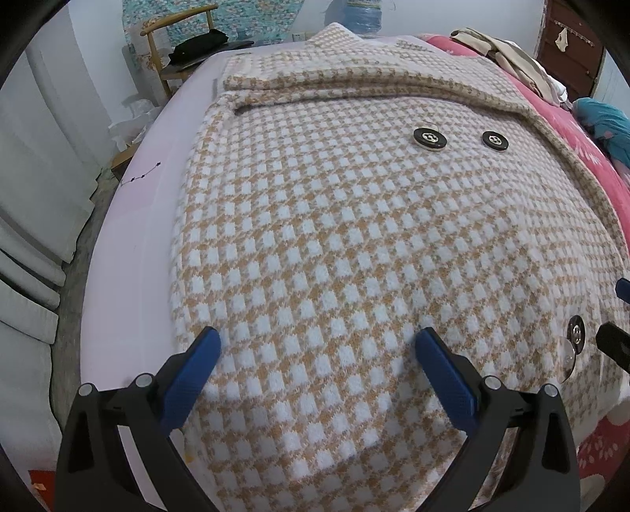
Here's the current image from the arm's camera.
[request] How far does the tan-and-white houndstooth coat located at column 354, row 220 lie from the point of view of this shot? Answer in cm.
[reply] 12.9 centimetres
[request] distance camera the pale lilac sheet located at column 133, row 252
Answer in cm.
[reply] 13.7 centimetres
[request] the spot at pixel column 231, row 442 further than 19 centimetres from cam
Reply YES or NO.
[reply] NO
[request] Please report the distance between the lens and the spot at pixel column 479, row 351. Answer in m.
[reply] 0.089 metres
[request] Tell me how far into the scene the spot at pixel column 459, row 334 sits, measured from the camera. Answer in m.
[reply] 0.095 metres
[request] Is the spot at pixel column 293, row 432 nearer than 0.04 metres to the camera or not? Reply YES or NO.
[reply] NO
